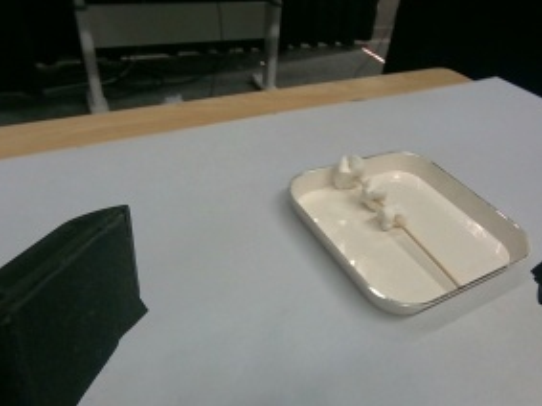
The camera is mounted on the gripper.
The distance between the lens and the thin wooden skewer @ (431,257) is 30 centimetres.
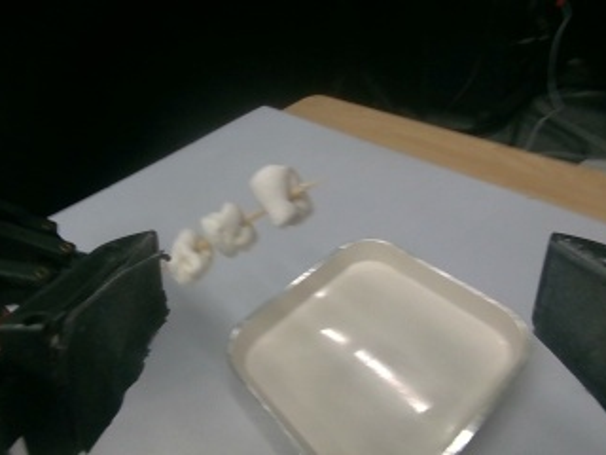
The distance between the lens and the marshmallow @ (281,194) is 17 centimetres.
